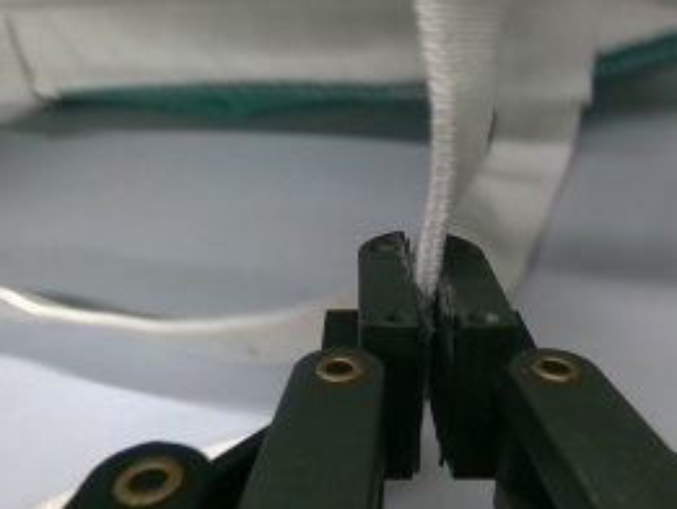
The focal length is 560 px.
As for the spot at pixel <385, 266> and the spot at pixel <281, 429>, the farther away is the spot at pixel <385, 266>.
The camera is separated from the spot at pixel <660, 118> by 16cm.
The depth of the spot at pixel <294, 323> is 14cm.
Of the spot at pixel <548, 463> and the spot at pixel <37, 463>, the more remote from the camera is the spot at pixel <37, 463>.
Measured from the camera, the spot at pixel <263, 141> is 20cm away.
